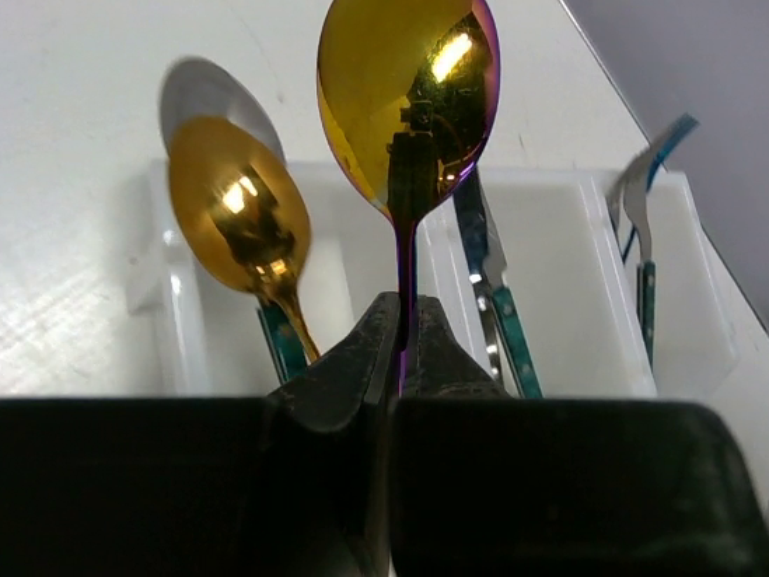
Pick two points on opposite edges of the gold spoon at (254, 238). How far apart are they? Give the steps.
True size ≈ 4.1 cm
Opposite edges: (205, 265), (306, 211)
Apparent size = √((306 - 205)² + (265 - 211)²) = 115 px
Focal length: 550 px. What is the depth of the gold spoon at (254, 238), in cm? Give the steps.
Distance = focal length · true size / apparent size = 550 · 4.1 / 115 = 19.6 cm
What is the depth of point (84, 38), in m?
0.261
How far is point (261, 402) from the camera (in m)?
0.036
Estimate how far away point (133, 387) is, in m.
0.236
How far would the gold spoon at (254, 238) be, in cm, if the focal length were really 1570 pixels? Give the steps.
Distance = focal length · true size / apparent size = 1570 · 4.1 / 115 = 56.0 cm
